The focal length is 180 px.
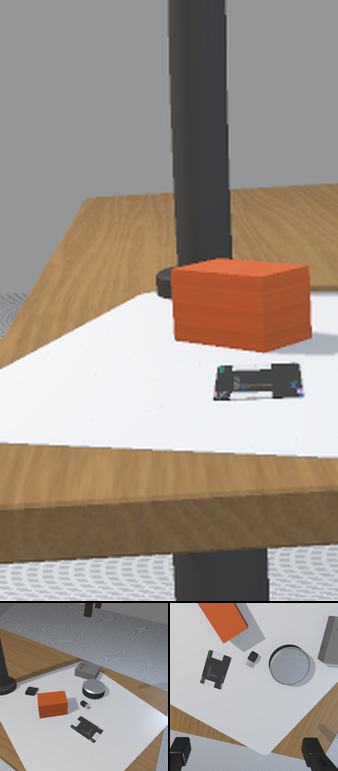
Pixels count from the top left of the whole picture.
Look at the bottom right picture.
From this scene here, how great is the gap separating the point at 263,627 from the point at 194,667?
0.182 m

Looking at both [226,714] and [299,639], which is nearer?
[299,639]

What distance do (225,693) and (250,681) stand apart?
0.070 metres

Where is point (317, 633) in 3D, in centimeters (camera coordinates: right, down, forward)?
(13.6, -11.4, 40.2)

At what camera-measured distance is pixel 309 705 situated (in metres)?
0.472

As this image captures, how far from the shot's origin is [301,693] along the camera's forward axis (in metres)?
0.458

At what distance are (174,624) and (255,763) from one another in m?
1.322

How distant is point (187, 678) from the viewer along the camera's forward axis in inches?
17.22

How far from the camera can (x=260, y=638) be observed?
1.325 ft

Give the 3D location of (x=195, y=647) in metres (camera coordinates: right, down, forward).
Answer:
(-0.131, -0.089, 0.408)

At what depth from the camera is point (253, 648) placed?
0.412 meters

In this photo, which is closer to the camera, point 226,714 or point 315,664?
point 315,664

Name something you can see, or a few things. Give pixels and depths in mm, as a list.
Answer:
- card [215,669]: 429 mm
- block [224,619]: 336 mm
- plug [251,658]: 406 mm
- can [289,664]: 392 mm

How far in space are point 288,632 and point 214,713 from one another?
268 millimetres

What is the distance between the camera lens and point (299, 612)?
384mm

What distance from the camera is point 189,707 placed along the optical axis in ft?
1.541

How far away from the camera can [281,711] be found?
1.567 ft
